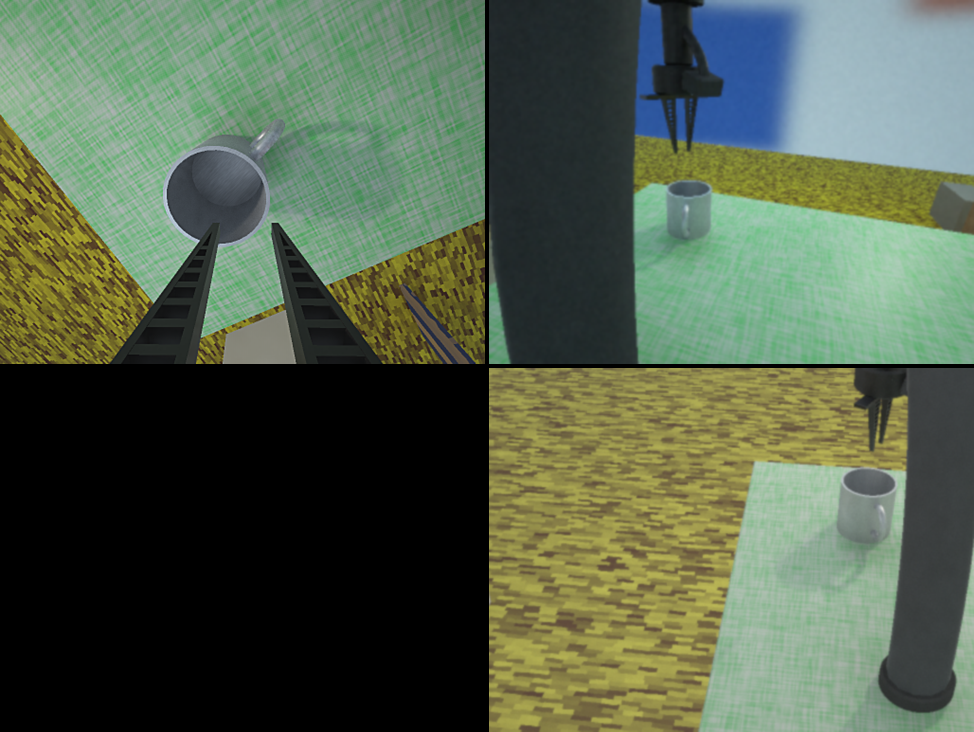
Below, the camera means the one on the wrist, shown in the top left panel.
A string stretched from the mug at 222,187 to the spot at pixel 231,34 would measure 0.15 metres.
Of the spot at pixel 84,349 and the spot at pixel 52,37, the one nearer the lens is the spot at pixel 52,37.
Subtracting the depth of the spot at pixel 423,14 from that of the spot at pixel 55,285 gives 1.28 metres.
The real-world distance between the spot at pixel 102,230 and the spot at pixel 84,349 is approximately 1.98 metres.
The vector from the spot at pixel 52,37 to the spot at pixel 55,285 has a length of 1.79 metres.
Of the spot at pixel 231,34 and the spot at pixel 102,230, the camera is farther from the spot at pixel 102,230.
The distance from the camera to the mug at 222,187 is 0.26 metres.
